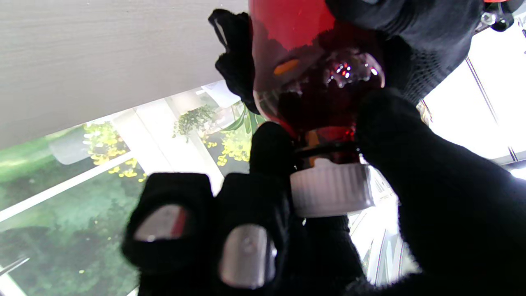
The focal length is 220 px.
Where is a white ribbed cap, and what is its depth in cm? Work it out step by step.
Position in the image: (331, 185)
Endpoints: (292, 191), (370, 181)
Apparent size = √((370 − 292)² + (191 − 181)²) = 79 px
Actual size ≈ 2.9 cm
Depth = focal length × actual size / apparent size = 220 × 2.9 / 79 = 8.1 cm
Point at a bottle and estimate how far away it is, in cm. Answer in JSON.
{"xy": [317, 56], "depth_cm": 10.0}
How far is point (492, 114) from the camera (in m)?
2.75
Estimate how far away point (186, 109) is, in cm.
51.9
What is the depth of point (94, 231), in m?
0.36
